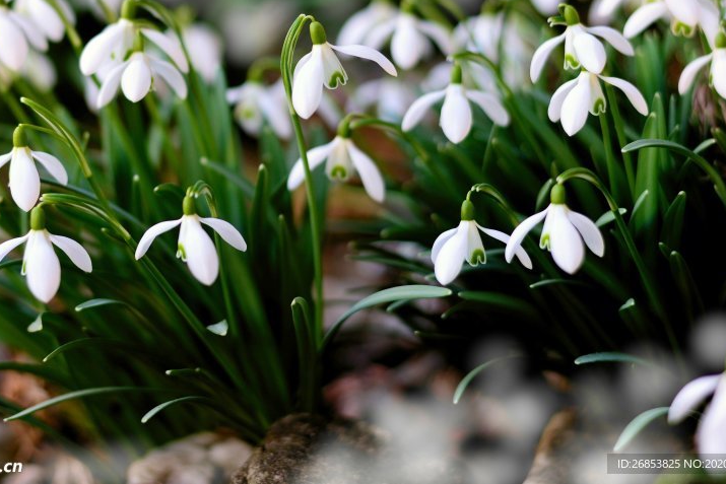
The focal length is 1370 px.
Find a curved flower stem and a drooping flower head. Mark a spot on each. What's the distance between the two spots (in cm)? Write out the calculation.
Curved flower stem: at (307, 174), depth: about 47.0 cm
Drooping flower head: at (195, 240), depth: about 43.1 cm
Difference in the image plane: about 4.0 cm
Depth difference = 47.0 - 43.1 = 3.9 cm
Total distance = sqrt(difference in the image plane^2 + depth difference^2) = sqrt(4.0^2 + 3.9^2) = 5.6 cm
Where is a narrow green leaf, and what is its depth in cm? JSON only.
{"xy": [80, 395], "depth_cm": 45.5}
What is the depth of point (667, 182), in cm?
47.0
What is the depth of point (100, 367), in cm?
50.5
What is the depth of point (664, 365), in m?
0.476
